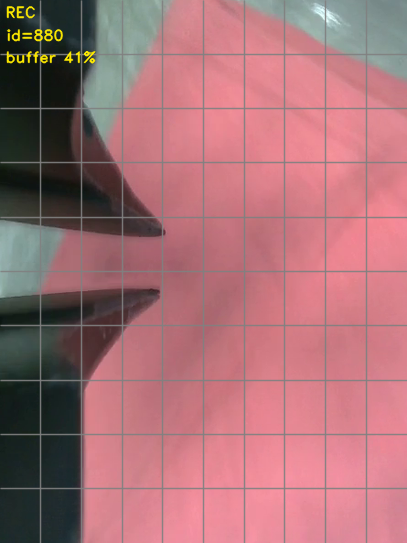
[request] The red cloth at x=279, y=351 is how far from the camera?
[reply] I'd say 7.5in.
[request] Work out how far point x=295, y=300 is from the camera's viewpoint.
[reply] 7.2in or so.
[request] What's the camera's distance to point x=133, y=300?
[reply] Close to 4.3in.
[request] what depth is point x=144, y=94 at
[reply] Around 7.5in.
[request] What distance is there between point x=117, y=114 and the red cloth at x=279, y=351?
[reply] I'd say 6.2in.
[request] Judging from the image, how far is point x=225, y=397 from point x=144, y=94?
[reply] My estimate is 6.8in.
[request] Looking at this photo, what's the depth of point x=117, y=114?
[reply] Close to 7.8in.
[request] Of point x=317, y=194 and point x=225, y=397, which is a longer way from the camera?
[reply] Point x=225, y=397 sits farther back.
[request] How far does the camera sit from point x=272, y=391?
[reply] That's 7.7in.
